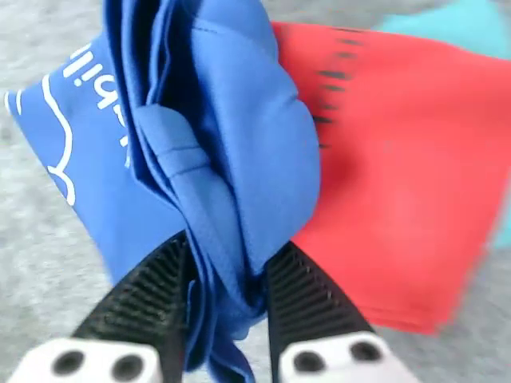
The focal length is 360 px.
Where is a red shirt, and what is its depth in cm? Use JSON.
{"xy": [383, 176], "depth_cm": 17.9}
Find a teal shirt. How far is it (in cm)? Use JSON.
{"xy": [447, 19], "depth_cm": 19.3}
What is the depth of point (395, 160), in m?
0.176
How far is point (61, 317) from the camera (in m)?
0.255
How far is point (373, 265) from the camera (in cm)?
19.1
